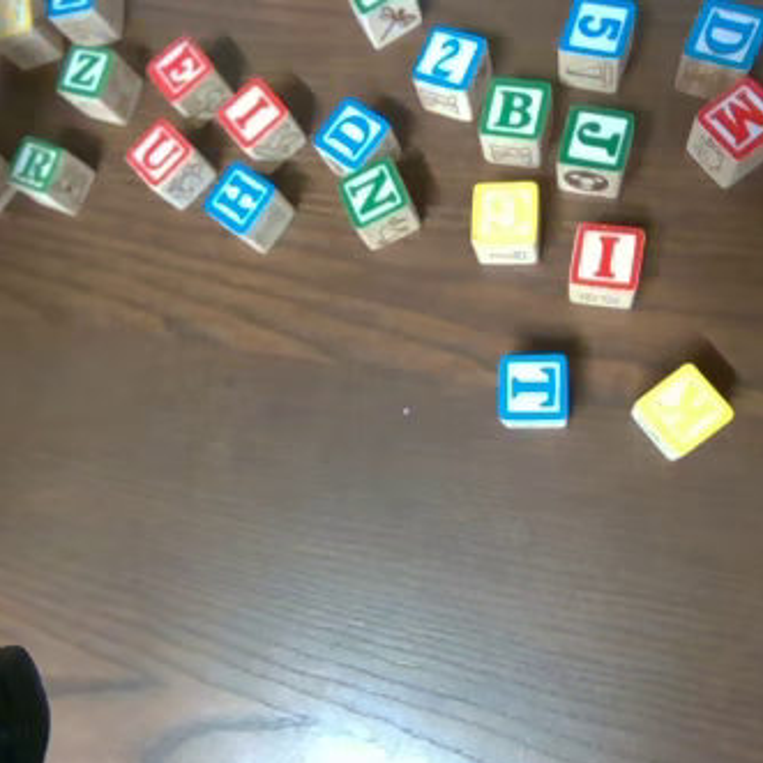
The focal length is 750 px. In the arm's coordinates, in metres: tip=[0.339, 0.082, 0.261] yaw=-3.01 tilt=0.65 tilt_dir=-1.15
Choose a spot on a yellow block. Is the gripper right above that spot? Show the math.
Yellow block: pixel (508, 199)
Where the gripper would land: (519, 589)
Error right in the image ≈ 0.002 m
Error up in the image ≈ 0.179 m
Image right, in the arm's axes = (cos(yaw), sin(yaw)) = (cos(-3.01), sin(-3.01)) = (-0.991, -0.131)
Image up, in the arm's axes = (-sin(yaw), cos(yaw)) = (0.131, -0.991)
Move = error right × image right + error up × image up = 0.002 × (-0.991, -0.131) + 0.179 × (0.131, -0.991) = (0.021, -0.178) m
Goal = tip + move = (0.339, 0.082) + (0.021, -0.178) = (0.360, -0.096) m
Distance to move = √(0.021² + (-0.178)²) = 0.179 m
Lined up (within 0.02 m)? 0.179 ≥ 0.02, so no
